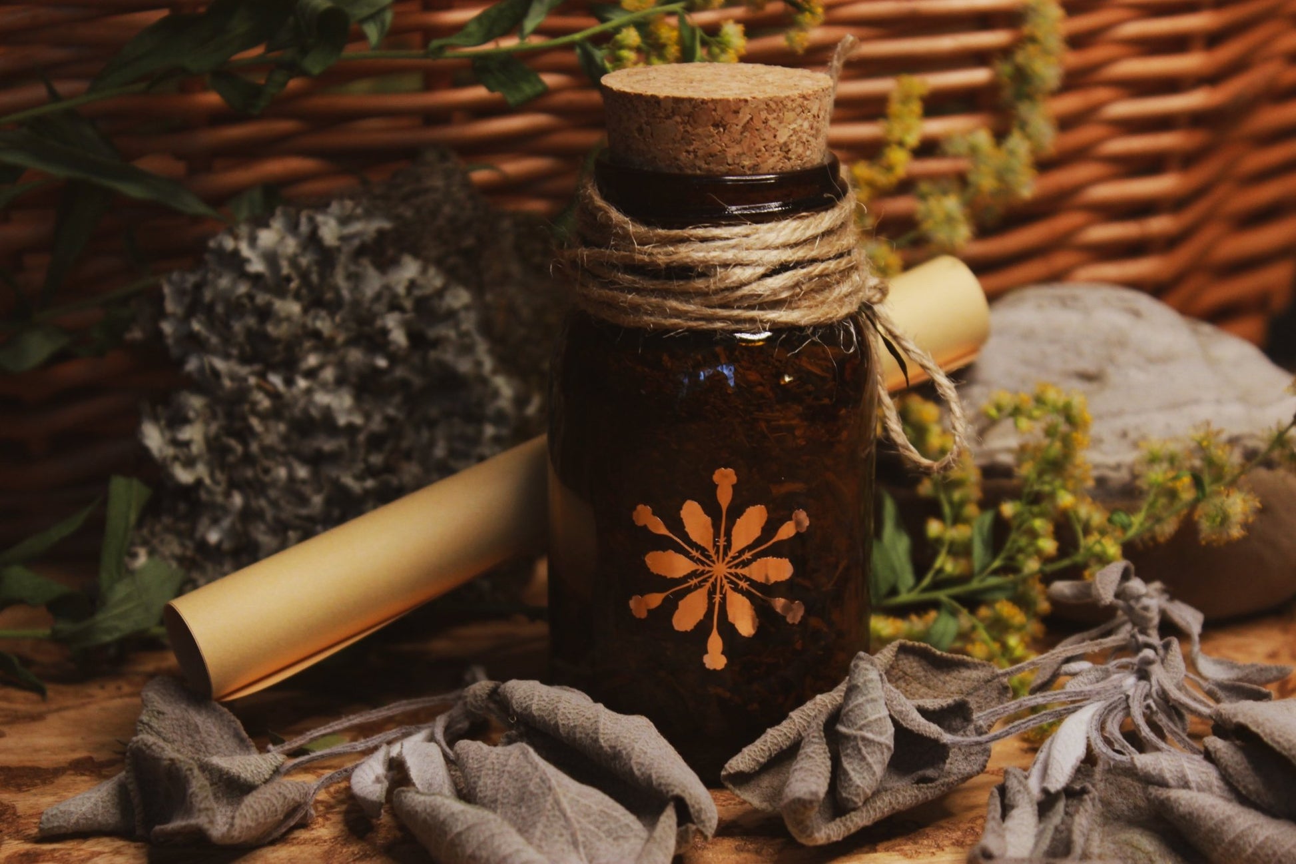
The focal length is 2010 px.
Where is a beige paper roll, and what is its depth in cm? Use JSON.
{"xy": [450, 536], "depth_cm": 34.7}
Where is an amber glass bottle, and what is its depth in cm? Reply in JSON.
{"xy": [710, 494], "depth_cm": 31.5}
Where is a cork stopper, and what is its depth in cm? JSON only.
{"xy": [717, 118], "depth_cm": 30.4}
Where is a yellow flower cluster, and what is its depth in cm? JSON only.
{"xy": [1046, 509], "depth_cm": 36.4}
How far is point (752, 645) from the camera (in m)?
0.321
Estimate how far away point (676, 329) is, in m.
0.310
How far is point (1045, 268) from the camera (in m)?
0.446
